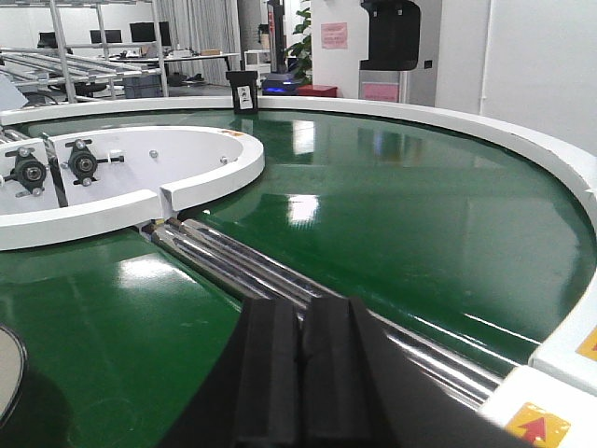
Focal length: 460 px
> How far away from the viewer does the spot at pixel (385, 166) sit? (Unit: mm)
Around 870 mm.
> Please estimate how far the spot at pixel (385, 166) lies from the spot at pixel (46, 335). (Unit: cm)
Best guess: 63.3 cm.
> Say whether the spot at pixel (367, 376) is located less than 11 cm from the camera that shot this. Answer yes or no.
Yes
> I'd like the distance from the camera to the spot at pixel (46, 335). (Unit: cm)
Roughly 40.5 cm from the viewpoint.
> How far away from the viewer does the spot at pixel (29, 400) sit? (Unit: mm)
I'd estimate 333 mm.
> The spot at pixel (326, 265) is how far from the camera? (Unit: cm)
About 51.0 cm from the camera.
